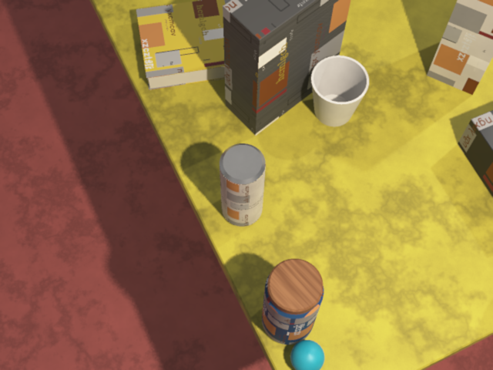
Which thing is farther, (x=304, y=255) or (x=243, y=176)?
(x=304, y=255)

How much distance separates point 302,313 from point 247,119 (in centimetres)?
32.2

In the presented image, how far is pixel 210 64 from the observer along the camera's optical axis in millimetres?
1029

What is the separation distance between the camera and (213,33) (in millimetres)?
1051

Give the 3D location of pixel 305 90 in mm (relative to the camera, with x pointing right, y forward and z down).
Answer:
(81, 1022, -130)

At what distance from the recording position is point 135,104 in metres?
1.891

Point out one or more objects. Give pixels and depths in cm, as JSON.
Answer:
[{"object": "cup", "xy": [337, 87], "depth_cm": 102.8}, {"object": "ball", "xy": [307, 355], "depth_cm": 84.7}]

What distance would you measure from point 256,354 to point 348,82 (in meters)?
0.802

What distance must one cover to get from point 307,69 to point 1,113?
1142 mm

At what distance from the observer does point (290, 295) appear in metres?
0.772

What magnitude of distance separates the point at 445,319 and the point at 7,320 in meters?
1.080

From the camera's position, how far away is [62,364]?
63.21 inches

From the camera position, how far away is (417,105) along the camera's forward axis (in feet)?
3.410

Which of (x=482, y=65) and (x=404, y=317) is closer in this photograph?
(x=404, y=317)

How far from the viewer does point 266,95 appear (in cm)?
94.2

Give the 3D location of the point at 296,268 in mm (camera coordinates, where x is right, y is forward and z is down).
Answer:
(53, 785, 89)

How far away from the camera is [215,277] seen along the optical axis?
5.557 feet

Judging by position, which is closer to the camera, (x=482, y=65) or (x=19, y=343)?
(x=482, y=65)
